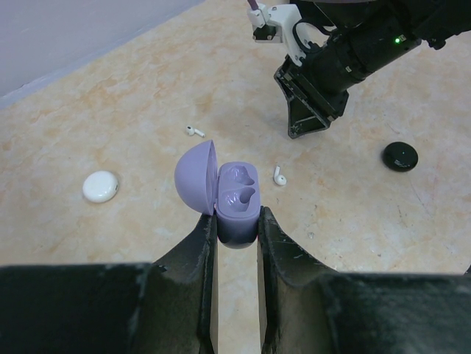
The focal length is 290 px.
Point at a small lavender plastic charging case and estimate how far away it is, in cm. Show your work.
Pixel: (231, 189)
Edge pixels: (188, 151), (257, 225)
Apparent size = sqrt((257 - 188)^2 + (225 - 151)^2) = 101 px
Real size ≈ 4.5 cm
Distance from the camera = focal length * real size / apparent size = 290 * 4.5 / 101 = 12.9 cm
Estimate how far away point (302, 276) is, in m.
0.065
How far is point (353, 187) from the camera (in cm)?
41.9
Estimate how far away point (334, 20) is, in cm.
28.3
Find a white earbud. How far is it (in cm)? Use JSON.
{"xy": [280, 180], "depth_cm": 42.0}
